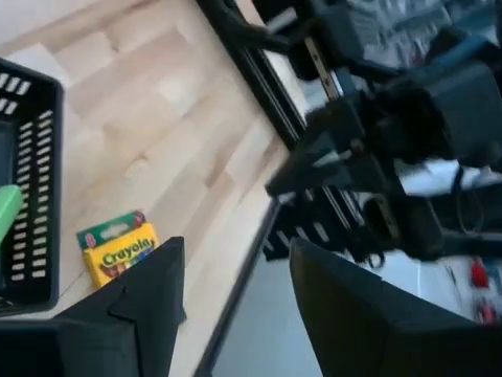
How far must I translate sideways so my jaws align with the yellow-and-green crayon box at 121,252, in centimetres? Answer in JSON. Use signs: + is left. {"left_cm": 8.4}
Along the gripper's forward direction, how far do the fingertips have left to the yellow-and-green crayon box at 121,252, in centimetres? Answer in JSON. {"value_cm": 15.9}
